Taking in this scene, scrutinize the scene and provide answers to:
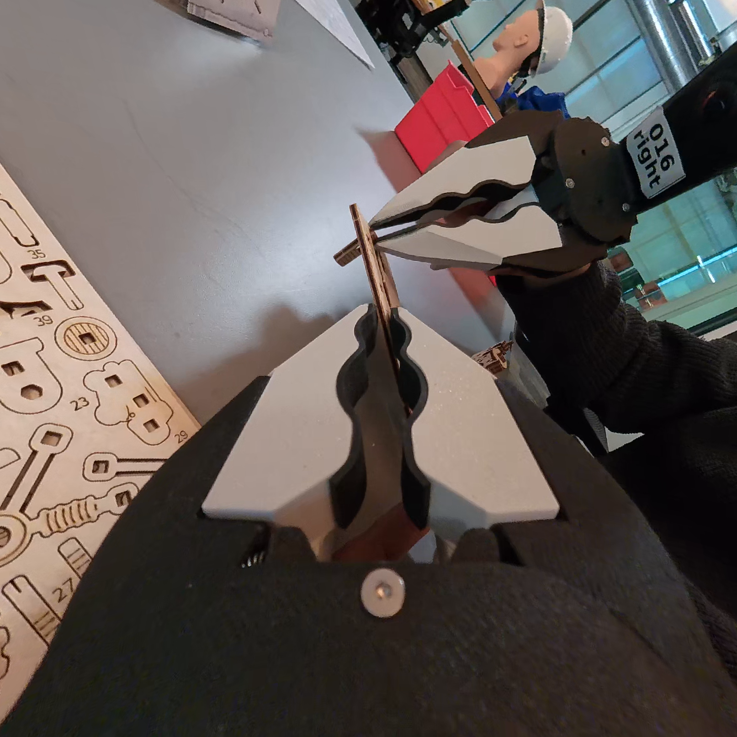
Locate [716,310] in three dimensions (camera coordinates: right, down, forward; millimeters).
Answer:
(3446, -586, 3400)

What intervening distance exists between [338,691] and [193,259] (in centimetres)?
16.1

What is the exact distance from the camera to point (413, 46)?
10.193ft

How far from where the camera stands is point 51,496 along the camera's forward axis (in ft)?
0.30

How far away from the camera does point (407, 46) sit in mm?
3066

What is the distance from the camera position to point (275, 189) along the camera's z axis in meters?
0.23

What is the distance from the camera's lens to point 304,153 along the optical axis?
272mm

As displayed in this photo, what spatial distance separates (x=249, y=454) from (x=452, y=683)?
5.1 centimetres

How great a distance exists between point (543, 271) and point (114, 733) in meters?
0.21

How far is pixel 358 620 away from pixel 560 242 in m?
0.20

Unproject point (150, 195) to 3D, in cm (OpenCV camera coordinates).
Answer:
(-9.3, -7.5, 15.8)

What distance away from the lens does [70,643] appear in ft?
0.18

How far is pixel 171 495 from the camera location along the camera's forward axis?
0.233 feet

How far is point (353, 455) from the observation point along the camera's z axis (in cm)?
7.6

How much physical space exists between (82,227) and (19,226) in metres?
0.03

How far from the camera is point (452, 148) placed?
0.758 feet

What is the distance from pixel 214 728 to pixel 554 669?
39 mm

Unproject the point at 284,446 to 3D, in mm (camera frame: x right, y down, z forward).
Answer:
(-17, 16, 79)
